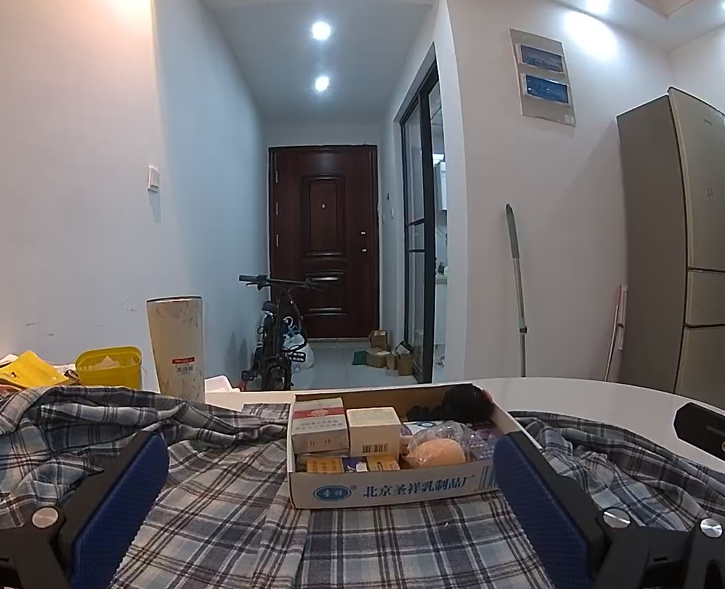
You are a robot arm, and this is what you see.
**Question:** How far away does the point at (58, 135) sit from the point where this was shot (feet)? Just the number.
**Answer:** 2.3

**Question:** How far apart are the point at (471, 313) and the point at (324, 119) in real space, point to point (feet)? Just the number.
**Answer:** 10.5

**Question:** What is the Euclidean distance between the point at (355, 143) and the point at (162, 426) (feet)? Just the number.
**Answer:** 13.9

**Question:** How much distance separates the camera from the point at (154, 580) (feet)? Just the number.
**Answer:** 0.6

**Question:** Which one is more in the foreground, the point at (466, 180) or the point at (355, 143)?
**Answer:** point at (466, 180)

